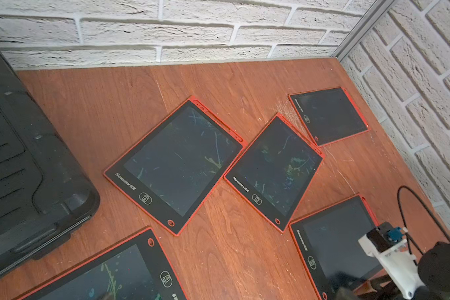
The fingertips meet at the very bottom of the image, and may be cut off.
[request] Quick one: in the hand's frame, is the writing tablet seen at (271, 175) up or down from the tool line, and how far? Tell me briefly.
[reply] You'd move 11.8 cm down.
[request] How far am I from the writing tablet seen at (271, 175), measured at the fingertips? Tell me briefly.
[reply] That's about 35.6 cm.
